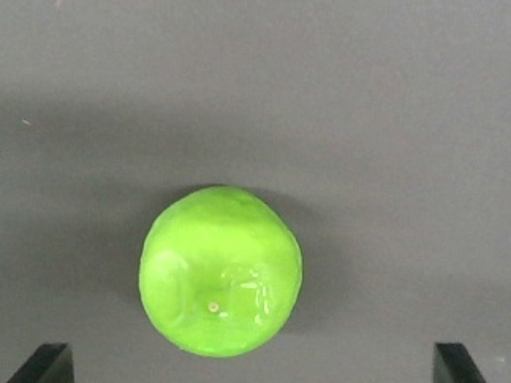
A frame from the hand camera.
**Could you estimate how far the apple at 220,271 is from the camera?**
25.2 cm

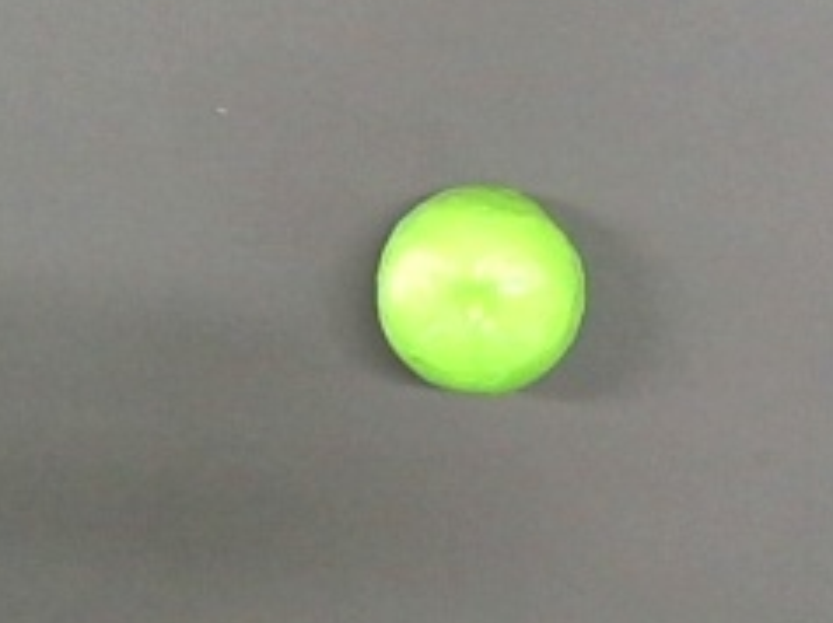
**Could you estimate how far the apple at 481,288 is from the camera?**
47.1 cm

